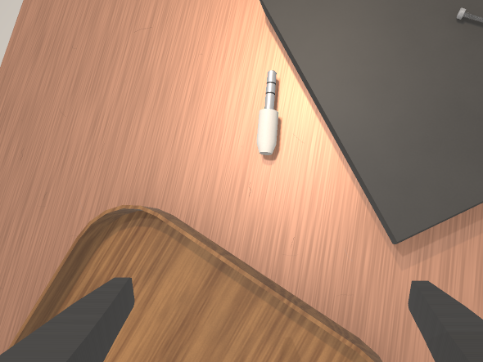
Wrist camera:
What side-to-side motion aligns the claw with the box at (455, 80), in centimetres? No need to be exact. Measured left/right from the fingertips, the box at (455, 80) sits 10 cm to the right.
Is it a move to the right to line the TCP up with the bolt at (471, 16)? Yes.
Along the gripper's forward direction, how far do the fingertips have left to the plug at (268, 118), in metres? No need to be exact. The gripper's remaining advance to be level with the plug at (268, 118) is 0.14 m.
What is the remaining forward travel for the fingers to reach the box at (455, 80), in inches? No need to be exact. Measured along the approach axis, the fingertips are short of the box at (455, 80) by 4 in.
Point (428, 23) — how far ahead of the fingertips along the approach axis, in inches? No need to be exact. Along the gripper's pointing direction, point (428, 23) lies ahead of the fingertips by 5 in.
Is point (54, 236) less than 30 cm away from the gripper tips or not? Yes.
